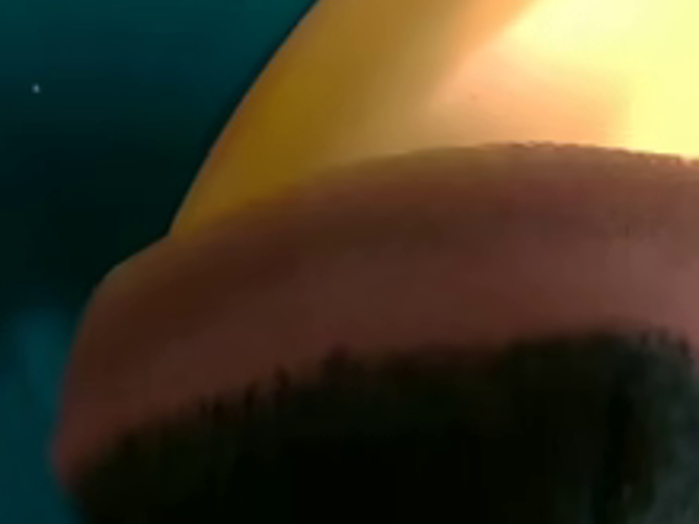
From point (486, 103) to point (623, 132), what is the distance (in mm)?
17

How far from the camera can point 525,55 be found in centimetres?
12.0

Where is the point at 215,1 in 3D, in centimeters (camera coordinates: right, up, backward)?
(-1.4, 2.9, -12.0)

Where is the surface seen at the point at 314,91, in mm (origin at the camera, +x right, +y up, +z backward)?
(-3, 19, -120)

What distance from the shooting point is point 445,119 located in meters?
0.122

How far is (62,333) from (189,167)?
0.024 m

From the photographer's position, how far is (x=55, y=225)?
0.124 metres

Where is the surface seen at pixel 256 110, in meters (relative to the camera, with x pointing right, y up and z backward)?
(-0.010, 0.017, -0.120)

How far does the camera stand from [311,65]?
0.119 meters

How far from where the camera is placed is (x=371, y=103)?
12.1cm

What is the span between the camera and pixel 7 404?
0.127 meters

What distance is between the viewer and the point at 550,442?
5.9 cm

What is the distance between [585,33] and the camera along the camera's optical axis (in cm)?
11.9

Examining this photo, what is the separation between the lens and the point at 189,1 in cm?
12.0
